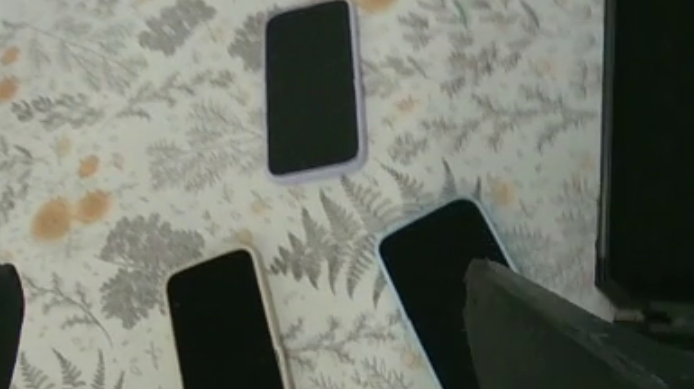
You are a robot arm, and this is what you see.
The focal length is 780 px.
I'd like the distance from the camera to the phone at (314, 101). Measure in cm. -> The camera is 58 cm from the phone at (314, 101).
How far should the jaws open to grab the phone at (314, 101)? Measure in cm. -> The phone at (314, 101): about 7 cm.
